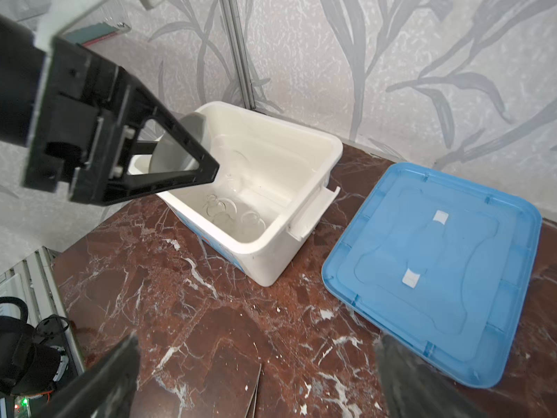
From the camera's point of view, which is nearer: pixel (57, 331) or pixel (245, 107)? Answer in a sentence.

Pixel (57, 331) is the nearer one.

What's the z-distance of pixel (523, 355) from the camera? Answer in a sentence.

The camera is 34.3 centimetres from pixel (523, 355).

How far is pixel (523, 355) located from pixel (71, 278)? Tell me briefly.

Close to 79.5 centimetres.

